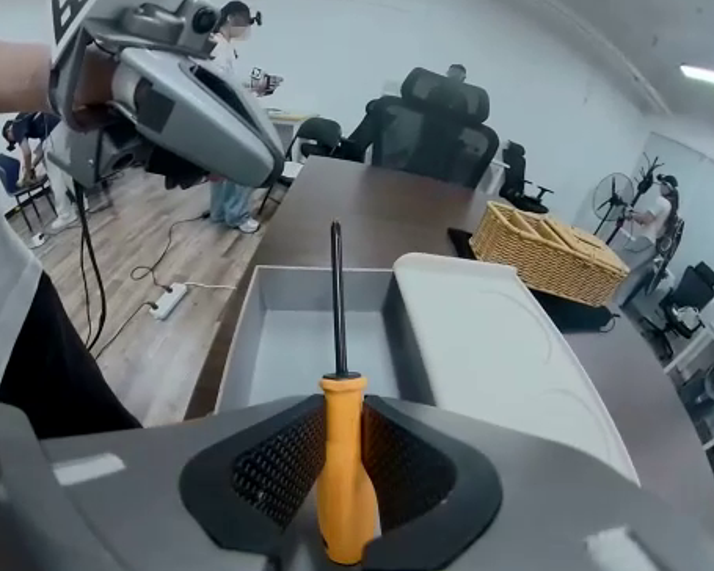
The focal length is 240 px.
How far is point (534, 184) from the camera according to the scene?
2.696m

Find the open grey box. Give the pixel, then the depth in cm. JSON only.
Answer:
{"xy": [292, 345], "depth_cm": 20.0}

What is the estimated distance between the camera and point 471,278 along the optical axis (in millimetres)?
210

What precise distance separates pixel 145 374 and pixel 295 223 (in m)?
1.020

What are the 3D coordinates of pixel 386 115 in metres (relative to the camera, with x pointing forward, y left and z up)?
(0.786, -0.118, 0.651)

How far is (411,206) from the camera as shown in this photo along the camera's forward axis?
531 millimetres

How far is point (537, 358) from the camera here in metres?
0.150

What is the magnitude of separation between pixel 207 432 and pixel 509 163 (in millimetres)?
3509

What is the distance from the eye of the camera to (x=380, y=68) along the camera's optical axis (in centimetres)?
207.5

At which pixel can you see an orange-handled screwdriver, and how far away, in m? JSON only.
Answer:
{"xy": [339, 461], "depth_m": 0.093}

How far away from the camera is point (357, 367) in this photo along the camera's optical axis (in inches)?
7.64

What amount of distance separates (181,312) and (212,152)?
4.150 feet

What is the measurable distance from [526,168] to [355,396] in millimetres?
3776

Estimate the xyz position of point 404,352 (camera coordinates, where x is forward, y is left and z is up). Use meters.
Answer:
(0.203, -0.042, -0.059)

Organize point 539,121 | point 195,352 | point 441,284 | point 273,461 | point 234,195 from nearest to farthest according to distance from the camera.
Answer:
point 273,461 < point 441,284 < point 195,352 < point 234,195 < point 539,121

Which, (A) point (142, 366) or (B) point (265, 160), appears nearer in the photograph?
(B) point (265, 160)

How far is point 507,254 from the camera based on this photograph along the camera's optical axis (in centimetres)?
33.1

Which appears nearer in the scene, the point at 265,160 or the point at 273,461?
the point at 273,461

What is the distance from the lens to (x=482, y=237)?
389mm

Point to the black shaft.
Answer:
(336, 298)
